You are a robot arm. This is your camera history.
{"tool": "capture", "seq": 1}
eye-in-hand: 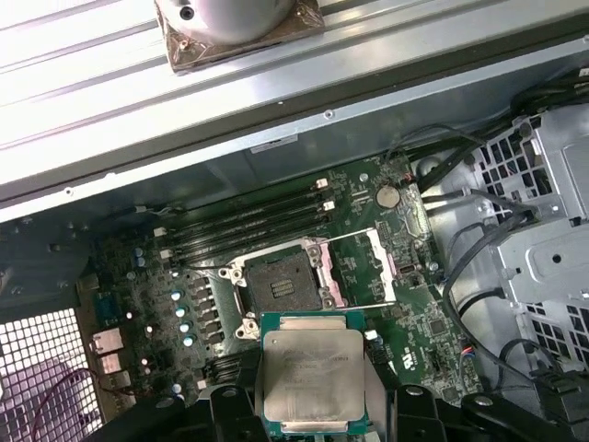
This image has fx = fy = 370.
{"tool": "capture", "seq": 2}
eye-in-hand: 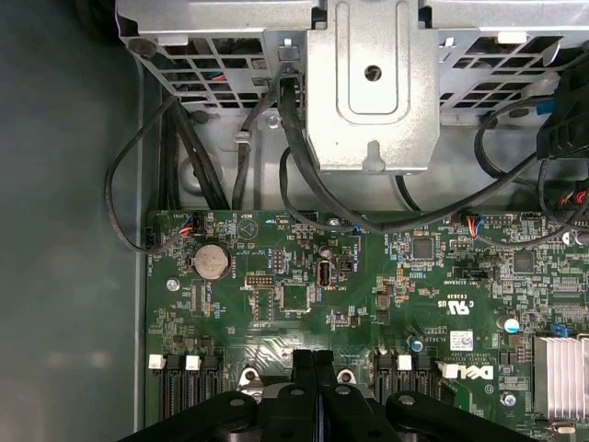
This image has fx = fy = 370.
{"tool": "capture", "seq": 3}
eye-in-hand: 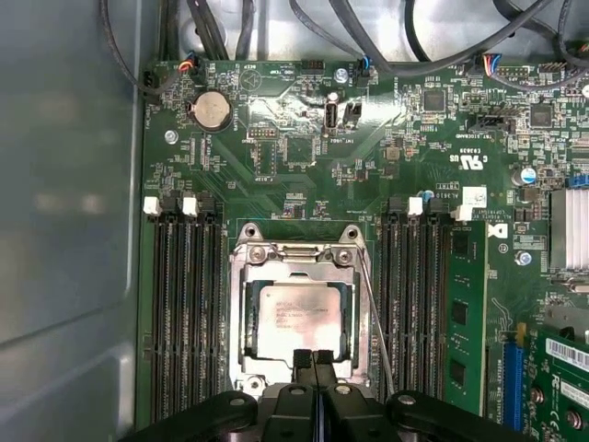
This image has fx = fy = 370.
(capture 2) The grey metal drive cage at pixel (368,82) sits thirteen centimetres from the camera.
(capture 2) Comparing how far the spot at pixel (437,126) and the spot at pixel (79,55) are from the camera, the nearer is the spot at pixel (437,126).
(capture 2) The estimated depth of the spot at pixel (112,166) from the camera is eighteen centimetres.
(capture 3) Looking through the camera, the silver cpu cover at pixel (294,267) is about nineteen centimetres away.
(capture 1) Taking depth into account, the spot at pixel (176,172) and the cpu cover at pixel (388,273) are twenty centimetres apart.
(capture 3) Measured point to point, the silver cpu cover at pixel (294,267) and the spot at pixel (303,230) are two centimetres apart.
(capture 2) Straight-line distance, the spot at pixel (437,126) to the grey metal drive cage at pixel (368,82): three centimetres.
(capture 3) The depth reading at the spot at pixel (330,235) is twenty centimetres.
